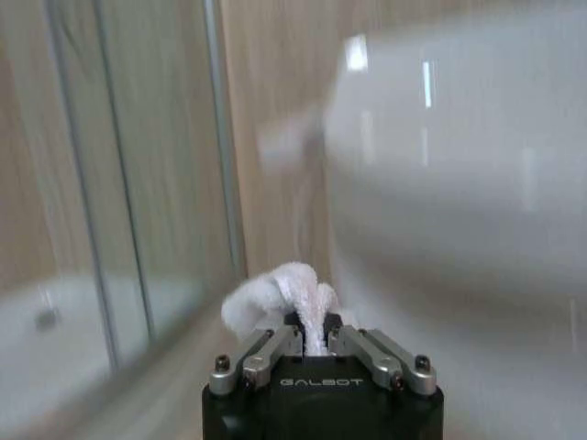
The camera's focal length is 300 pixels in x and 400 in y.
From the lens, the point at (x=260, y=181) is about 776 mm away.
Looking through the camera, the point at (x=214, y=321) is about 742 mm away.
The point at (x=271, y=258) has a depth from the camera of 811 mm.
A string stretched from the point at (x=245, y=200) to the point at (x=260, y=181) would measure 57 mm.
